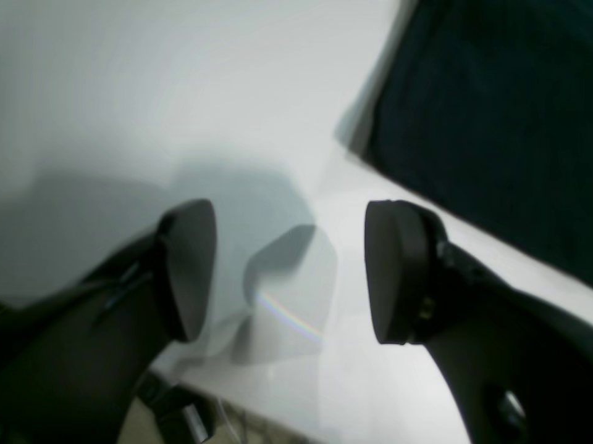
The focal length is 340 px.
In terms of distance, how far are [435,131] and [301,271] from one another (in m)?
0.095

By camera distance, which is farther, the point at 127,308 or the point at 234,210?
the point at 234,210

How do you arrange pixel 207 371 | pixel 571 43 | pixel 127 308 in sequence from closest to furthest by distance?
pixel 127 308, pixel 207 371, pixel 571 43

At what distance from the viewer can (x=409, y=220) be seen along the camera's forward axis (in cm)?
8.4

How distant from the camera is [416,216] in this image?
0.085 m

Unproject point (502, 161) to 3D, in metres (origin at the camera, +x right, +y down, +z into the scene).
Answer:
(0.104, -0.031, 0.170)

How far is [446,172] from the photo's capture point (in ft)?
0.534

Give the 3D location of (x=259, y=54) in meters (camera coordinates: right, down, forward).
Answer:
(-0.017, -0.078, 0.156)

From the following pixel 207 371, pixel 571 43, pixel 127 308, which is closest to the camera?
pixel 127 308

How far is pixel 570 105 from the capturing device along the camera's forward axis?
7.15 inches

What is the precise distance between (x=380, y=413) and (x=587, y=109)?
7.65 inches

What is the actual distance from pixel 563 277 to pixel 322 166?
13.3cm

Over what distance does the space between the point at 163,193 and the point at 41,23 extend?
0.298ft

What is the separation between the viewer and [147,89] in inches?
5.75

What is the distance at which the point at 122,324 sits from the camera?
70 millimetres

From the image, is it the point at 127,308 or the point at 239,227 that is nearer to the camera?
the point at 127,308

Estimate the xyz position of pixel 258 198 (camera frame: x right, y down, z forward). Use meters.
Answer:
(-0.017, -0.010, 0.147)

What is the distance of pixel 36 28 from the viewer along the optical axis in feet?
0.467

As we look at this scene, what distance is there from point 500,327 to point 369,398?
0.097m

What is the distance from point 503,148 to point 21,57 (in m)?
0.225

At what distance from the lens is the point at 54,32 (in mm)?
143

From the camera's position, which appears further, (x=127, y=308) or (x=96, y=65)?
(x=96, y=65)

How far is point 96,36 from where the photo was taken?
146 millimetres
